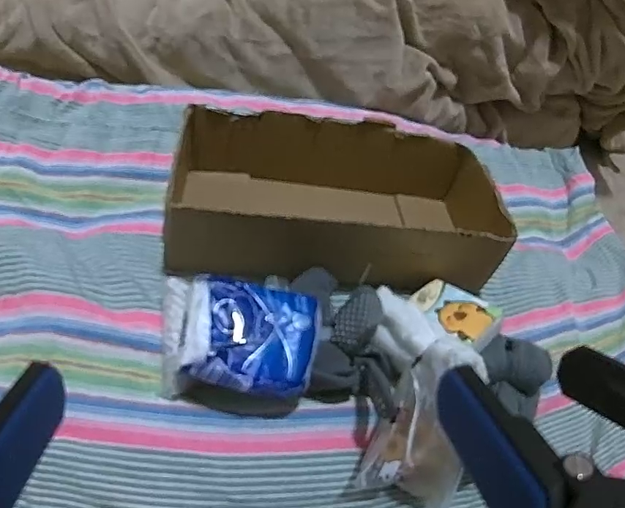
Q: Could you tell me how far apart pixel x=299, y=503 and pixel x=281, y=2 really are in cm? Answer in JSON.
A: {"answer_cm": 47.8}
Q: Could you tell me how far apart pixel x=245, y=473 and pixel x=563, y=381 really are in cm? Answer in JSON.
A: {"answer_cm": 17.1}
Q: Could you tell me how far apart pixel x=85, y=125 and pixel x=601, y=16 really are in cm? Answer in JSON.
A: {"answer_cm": 64.1}
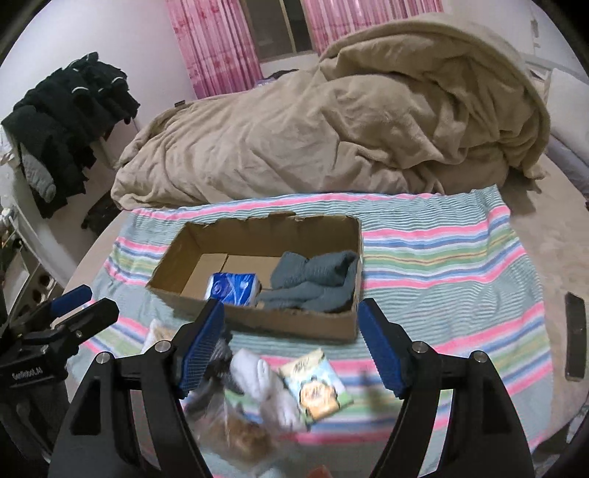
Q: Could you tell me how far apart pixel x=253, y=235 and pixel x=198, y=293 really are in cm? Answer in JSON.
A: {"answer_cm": 12.0}
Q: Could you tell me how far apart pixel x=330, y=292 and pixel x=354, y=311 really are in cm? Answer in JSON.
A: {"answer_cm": 4.6}
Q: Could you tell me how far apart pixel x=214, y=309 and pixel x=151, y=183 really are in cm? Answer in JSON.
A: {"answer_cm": 60.2}
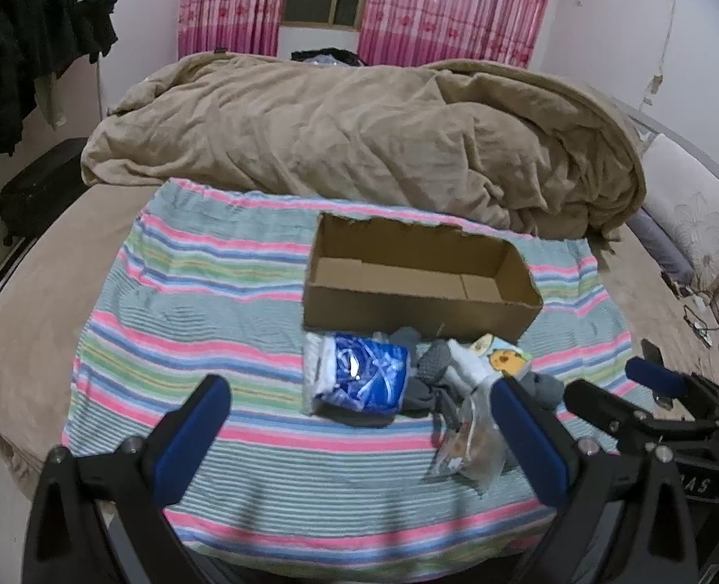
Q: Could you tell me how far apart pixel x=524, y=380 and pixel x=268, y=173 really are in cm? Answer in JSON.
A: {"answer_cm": 48.0}
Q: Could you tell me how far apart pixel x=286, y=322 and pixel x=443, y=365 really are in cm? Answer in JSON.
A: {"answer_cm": 16.7}
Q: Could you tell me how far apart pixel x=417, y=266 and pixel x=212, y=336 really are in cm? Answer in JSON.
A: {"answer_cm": 26.7}
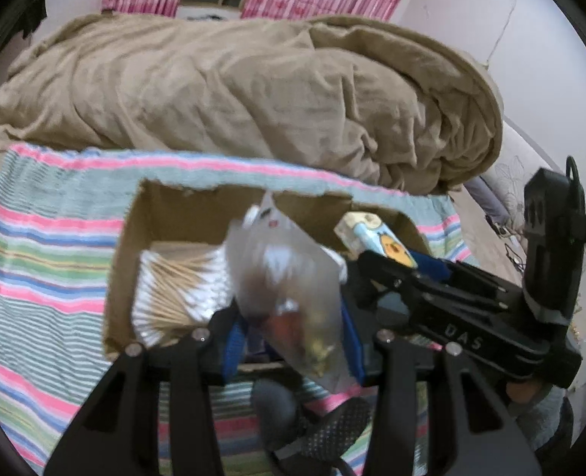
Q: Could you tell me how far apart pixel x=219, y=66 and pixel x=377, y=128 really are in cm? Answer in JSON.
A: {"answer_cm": 26.2}
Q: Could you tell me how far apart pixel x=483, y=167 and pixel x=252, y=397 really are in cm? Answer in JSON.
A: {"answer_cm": 69.1}
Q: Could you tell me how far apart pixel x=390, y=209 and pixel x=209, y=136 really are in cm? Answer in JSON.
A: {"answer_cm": 24.0}
